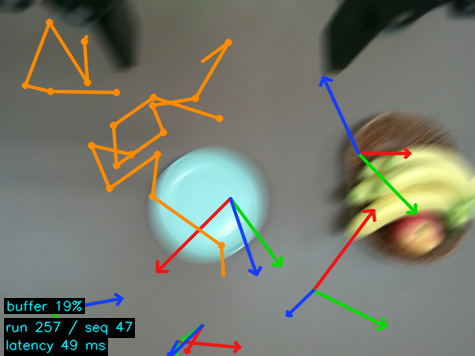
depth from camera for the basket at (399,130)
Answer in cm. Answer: 61.8
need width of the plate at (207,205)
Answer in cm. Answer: 19.9
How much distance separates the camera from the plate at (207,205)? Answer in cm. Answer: 60.3
